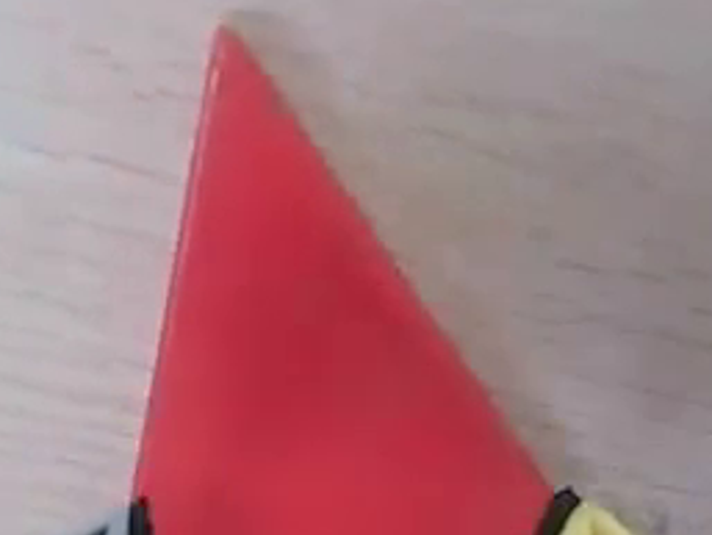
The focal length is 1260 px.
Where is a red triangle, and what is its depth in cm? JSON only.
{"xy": [300, 406], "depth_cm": 14.3}
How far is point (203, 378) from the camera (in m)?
0.142
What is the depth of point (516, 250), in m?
0.130
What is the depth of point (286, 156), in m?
0.126
